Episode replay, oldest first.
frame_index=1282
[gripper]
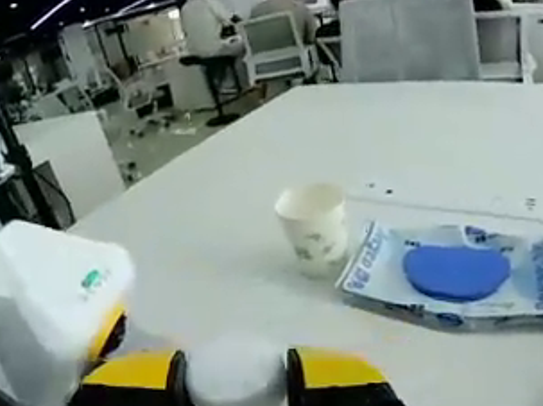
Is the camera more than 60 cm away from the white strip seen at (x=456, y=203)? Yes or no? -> no
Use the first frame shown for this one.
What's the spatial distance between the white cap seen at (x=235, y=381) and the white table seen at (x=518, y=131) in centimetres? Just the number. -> 70.7
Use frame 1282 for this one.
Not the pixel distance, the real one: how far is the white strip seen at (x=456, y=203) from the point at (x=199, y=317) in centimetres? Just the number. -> 35.2
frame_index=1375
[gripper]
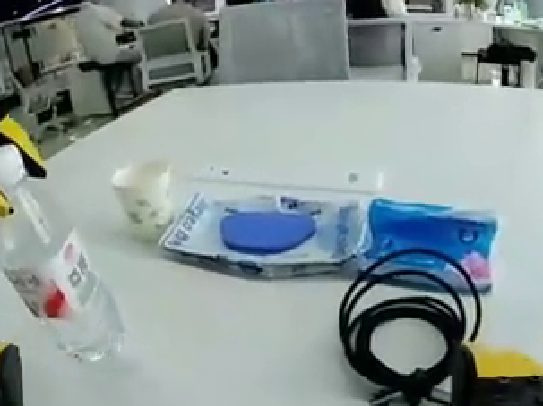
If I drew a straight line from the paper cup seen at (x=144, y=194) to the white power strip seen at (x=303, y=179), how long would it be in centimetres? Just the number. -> 23.7
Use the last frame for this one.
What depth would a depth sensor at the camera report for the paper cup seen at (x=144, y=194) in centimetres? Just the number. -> 43.8
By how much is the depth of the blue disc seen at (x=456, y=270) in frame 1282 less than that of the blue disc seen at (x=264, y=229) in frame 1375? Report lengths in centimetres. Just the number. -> 9.2
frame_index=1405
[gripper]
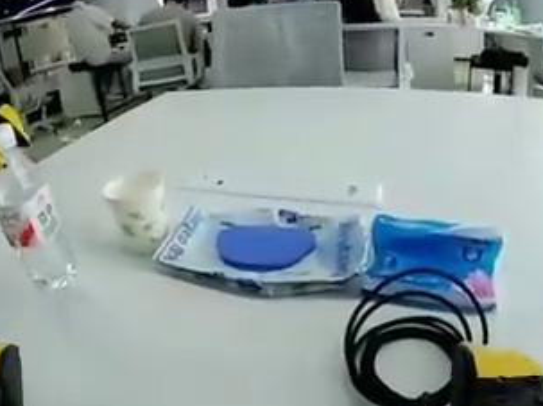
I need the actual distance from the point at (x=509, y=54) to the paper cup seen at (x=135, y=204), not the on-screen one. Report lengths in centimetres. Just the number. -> 285.4
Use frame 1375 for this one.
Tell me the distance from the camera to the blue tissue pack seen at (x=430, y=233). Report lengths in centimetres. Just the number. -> 35.5
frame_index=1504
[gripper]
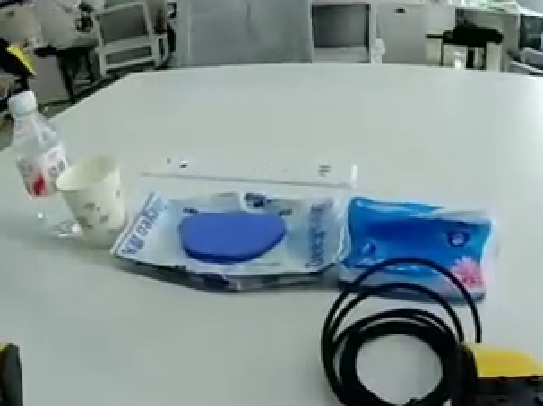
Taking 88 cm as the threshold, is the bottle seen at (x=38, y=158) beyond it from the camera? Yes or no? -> no
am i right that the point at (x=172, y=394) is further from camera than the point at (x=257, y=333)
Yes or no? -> no
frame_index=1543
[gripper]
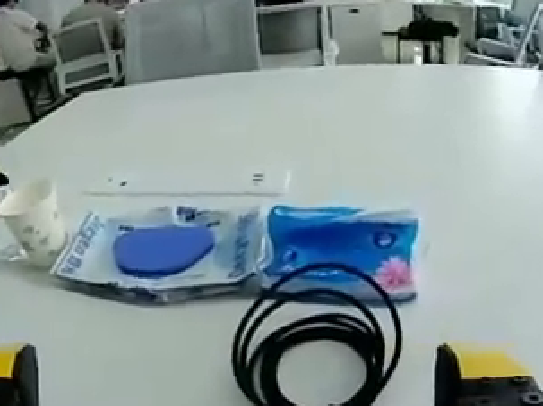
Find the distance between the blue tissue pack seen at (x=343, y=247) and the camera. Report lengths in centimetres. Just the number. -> 33.3
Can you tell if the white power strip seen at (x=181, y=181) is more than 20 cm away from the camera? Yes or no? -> yes
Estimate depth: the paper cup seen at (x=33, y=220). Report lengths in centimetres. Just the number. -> 35.9
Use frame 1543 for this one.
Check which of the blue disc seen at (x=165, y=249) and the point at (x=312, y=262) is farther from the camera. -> blue disc seen at (x=165, y=249)
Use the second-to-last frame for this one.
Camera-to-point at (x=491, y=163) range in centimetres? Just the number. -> 48.6
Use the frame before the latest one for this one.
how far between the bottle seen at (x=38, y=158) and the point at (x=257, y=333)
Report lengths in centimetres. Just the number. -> 30.2
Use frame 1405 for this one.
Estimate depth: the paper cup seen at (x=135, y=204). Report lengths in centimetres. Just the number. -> 41.6
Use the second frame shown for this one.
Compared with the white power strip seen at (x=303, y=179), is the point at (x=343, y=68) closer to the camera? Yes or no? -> no
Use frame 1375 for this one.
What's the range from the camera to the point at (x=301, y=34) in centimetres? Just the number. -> 116.9
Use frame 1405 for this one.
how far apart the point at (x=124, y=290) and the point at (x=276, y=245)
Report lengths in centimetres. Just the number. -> 17.8
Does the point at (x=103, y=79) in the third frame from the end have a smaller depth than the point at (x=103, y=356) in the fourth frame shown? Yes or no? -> no
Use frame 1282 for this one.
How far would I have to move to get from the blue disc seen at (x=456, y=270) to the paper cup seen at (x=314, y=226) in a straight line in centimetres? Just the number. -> 15.3
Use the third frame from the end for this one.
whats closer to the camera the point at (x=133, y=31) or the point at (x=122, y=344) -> point at (x=122, y=344)
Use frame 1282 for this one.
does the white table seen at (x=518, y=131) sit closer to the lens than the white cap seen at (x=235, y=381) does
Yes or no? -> no
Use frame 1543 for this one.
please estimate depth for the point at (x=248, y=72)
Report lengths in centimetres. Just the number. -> 102.5
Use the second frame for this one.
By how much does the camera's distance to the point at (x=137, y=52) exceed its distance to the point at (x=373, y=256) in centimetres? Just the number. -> 303.3
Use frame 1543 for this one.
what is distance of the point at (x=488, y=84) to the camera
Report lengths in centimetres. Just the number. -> 76.7
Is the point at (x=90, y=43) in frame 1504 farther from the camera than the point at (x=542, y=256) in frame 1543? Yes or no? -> yes
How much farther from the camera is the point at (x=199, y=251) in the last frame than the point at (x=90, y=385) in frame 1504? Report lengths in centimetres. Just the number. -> 12.1
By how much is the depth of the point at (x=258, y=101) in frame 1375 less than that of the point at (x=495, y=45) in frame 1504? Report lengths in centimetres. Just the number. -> 129.1
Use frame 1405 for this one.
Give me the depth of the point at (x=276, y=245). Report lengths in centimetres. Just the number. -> 42.0
